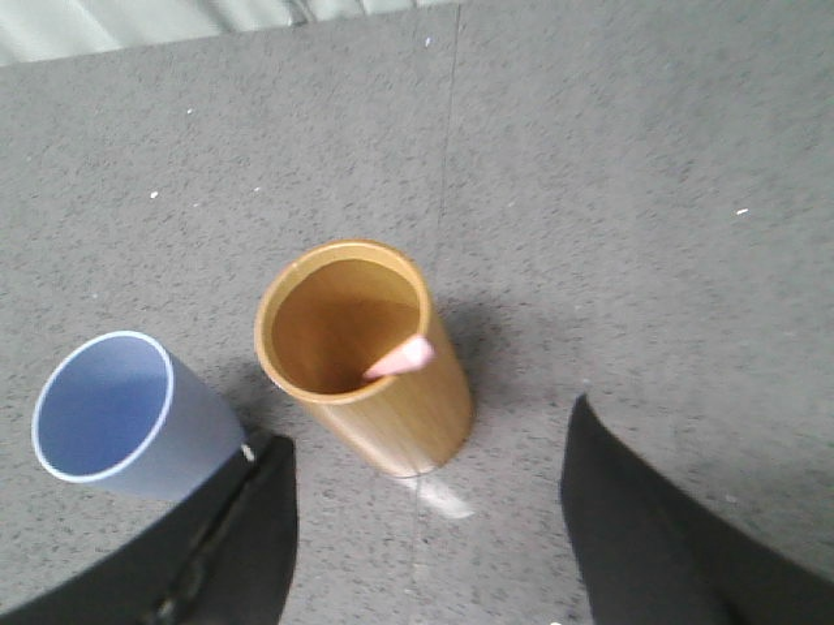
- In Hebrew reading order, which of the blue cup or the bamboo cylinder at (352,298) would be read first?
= the bamboo cylinder
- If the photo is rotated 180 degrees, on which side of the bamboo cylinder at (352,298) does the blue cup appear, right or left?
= right
